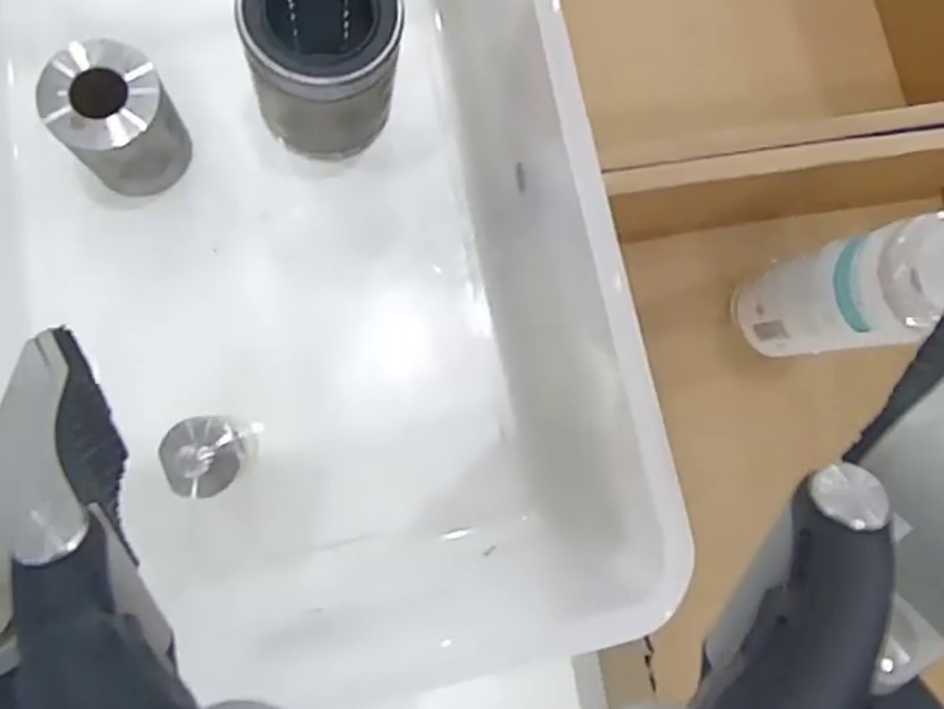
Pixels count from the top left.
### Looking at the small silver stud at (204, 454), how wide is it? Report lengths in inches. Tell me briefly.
Measured across, the small silver stud at (204, 454) comes to 1.0 in.

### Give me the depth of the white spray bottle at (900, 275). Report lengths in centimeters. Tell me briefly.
The white spray bottle at (900, 275) has a depth from the camera of 20.8 cm.

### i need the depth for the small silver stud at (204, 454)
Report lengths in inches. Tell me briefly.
The z-distance from the camera to the small silver stud at (204, 454) is 8.6 in.

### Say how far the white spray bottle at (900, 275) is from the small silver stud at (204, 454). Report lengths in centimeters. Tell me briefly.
The white spray bottle at (900, 275) and the small silver stud at (204, 454) are 21.5 cm apart.

